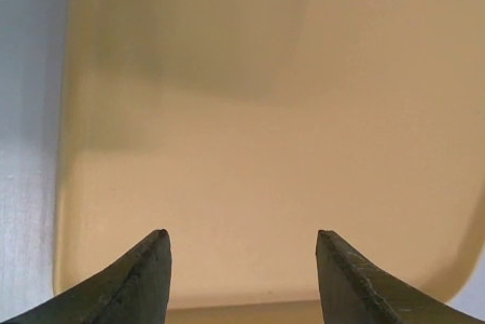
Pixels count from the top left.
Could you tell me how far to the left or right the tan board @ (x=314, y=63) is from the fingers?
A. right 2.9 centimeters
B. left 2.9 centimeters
A
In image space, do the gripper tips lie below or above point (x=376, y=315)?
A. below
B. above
B
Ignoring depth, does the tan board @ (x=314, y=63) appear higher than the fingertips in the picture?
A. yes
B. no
A
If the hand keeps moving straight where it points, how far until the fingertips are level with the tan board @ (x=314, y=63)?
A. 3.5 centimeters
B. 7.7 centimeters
B
